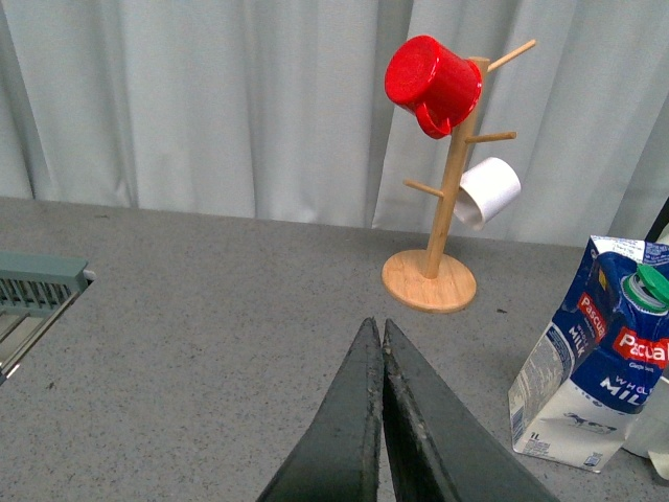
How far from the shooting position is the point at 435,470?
61 mm

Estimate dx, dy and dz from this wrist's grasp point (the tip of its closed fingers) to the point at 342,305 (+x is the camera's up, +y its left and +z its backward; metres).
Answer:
(-0.043, 0.000, -0.434)

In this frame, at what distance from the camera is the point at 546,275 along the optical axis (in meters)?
0.62

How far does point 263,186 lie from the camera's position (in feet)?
2.24

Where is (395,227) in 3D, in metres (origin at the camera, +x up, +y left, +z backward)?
(0.050, -0.103, -0.698)

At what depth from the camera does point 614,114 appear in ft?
1.88

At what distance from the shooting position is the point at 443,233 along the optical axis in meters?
0.53

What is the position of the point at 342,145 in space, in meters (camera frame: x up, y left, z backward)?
(0.167, -0.013, -0.625)

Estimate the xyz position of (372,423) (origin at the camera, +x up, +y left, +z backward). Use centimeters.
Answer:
(-2.7, -0.6, -6.8)

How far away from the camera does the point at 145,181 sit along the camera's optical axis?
0.69 metres

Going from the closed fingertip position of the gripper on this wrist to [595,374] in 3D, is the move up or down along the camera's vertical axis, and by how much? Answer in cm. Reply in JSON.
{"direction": "down", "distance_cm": 6.5}

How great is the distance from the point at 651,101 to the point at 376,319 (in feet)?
1.57

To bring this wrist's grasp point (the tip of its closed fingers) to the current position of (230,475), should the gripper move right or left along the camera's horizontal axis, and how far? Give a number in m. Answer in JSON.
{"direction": "left", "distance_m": 0.097}

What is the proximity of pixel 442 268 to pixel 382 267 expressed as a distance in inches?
3.41

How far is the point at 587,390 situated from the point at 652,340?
0.06m

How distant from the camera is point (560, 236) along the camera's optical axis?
0.69 m

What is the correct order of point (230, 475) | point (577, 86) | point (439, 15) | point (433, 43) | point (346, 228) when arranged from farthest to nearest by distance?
point (346, 228), point (577, 86), point (439, 15), point (433, 43), point (230, 475)

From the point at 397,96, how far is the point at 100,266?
1.486ft

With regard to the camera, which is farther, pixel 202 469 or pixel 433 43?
pixel 433 43

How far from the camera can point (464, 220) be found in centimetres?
56.1

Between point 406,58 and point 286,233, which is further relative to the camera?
point 286,233

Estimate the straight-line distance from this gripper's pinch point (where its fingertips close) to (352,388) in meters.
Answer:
0.03

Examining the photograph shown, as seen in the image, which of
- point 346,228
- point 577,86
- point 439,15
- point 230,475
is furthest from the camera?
point 346,228

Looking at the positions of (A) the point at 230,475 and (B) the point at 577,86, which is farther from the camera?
(B) the point at 577,86

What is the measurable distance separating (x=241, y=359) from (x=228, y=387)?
1.50 inches

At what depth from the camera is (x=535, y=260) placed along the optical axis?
2.151 feet

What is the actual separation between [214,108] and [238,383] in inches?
15.79
